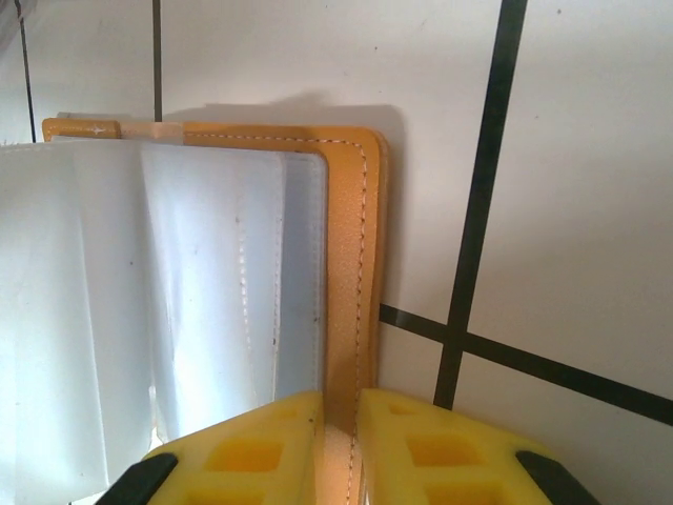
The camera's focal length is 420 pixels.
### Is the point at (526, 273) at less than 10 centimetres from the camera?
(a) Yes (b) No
a

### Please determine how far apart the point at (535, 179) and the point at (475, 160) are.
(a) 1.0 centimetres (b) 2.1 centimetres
a

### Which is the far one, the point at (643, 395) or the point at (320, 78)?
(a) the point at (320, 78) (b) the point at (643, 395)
a

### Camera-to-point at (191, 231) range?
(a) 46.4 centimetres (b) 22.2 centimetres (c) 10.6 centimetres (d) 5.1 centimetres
c

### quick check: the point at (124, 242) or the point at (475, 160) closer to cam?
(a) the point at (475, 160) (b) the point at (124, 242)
a

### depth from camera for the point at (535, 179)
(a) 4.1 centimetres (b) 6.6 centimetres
b

